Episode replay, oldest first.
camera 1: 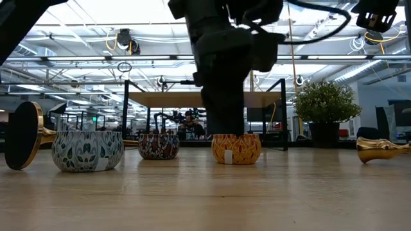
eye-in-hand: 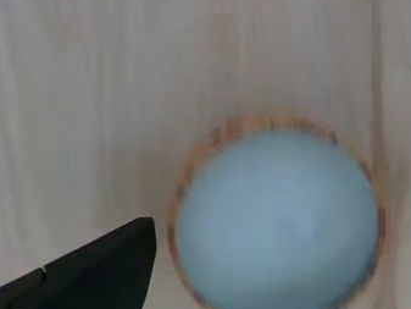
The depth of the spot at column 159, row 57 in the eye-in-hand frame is 5.4 inches.
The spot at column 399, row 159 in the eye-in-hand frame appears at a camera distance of 5.3 inches.
